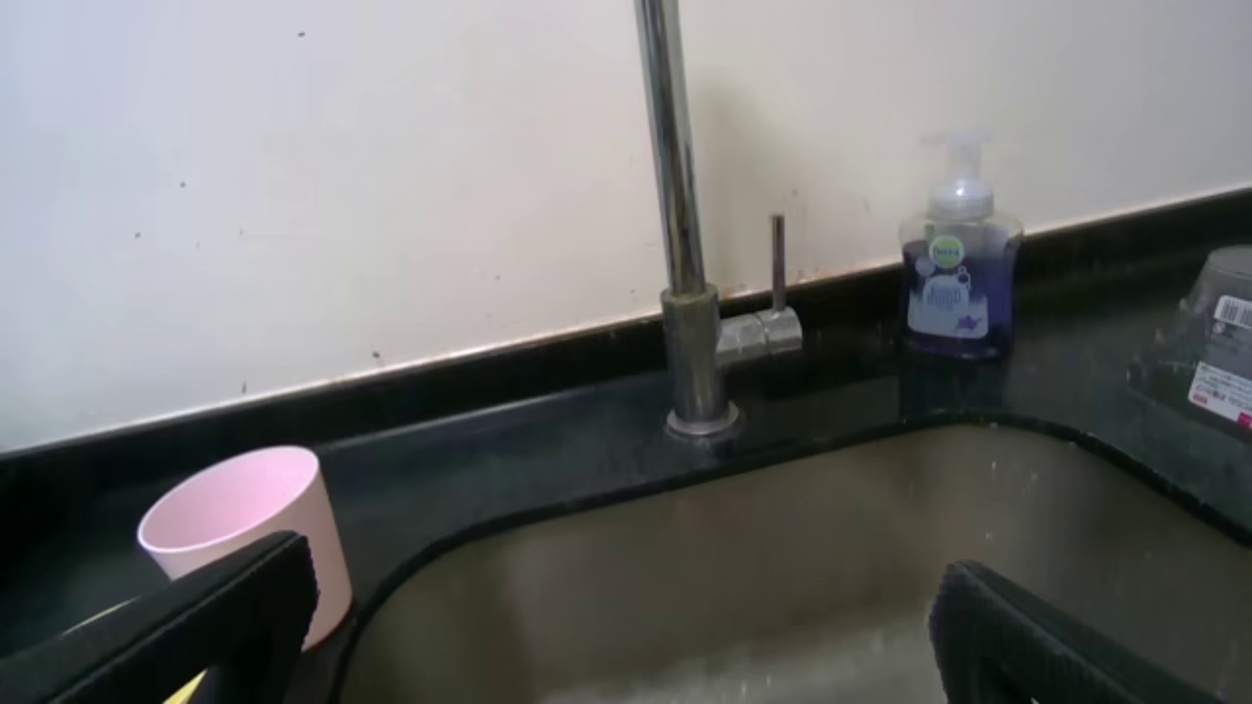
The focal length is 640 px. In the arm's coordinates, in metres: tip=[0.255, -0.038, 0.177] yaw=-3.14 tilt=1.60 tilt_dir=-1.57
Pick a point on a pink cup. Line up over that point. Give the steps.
Pink cup: pixel (255, 497)
Spot straight below the gripper: below the image
Offset right in the image ~ -0.219 m
Offset up in the image ~ 0.187 m
Image right, in the arm's axes = (cos(yaw), sin(yaw)) = (cos(-3.14), sin(-3.14)) = (-1.000, -0.002)
Image up, in the arm's axes = (-sin(yaw), cos(yaw)) = (0.002, -1.000)
Move = offset right * image right + offset up * image up = -0.219 * (-1.000, -0.002) + 0.187 * (0.002, -1.000) = (0.219, -0.187) m
New position = tip + move = (0.255, -0.038) + (0.219, -0.187) = (0.474, -0.225) m
Length of the move = sqrt(0.219**2 + (-0.187)**2) = 0.288 m
Lined up already (within 0.02 m)? 0.288 >= 0.02, so no
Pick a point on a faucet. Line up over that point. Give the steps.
Faucet: pixel (711, 343)
Spot straight below the gripper: below the image
Offset right in the image ~ 0.028 m
Offset up in the image ~ 0.313 m
Image right, in the arm's axes = (cos(yaw), sin(yaw)) = (cos(-3.14), sin(-3.14)) = (-1.000, -0.002)
Image up, in the arm's axes = (-sin(yaw), cos(yaw)) = (0.002, -1.000)
Move = offset right * image right + offset up * image up = 0.028 * (-1.000, -0.002) + 0.313 * (0.002, -1.000) = (-0.027, -0.313) m
New position = tip + move = (0.255, -0.038) + (-0.027, -0.313) = (0.228, -0.351) m
Length of the move = sqrt((-0.027)**2 + (-0.313)**2) = 0.314 m
Lined up already (within 0.02 m)? 0.314 >= 0.02, so no
